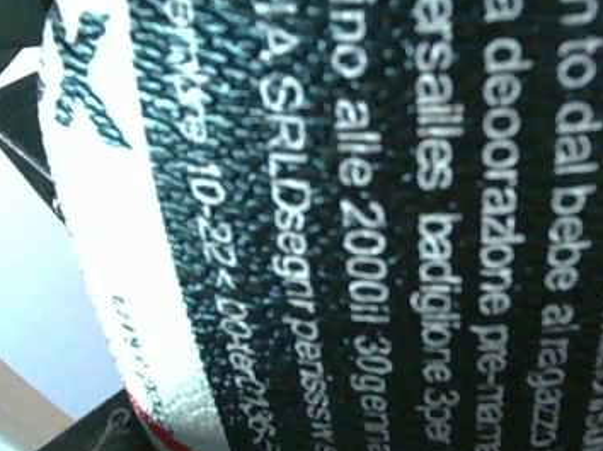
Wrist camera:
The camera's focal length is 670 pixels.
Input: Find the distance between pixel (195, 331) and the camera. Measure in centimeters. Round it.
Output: It's about 6 cm away.
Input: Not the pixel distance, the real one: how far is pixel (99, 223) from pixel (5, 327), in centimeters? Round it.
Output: Best guess: 86 cm.
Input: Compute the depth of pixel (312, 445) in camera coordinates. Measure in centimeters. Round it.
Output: 7 cm.
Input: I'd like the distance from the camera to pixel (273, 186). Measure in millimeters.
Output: 54 mm, roughly.
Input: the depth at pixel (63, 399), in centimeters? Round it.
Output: It's 91 cm away.
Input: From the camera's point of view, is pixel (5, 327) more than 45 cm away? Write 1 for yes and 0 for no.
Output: 1
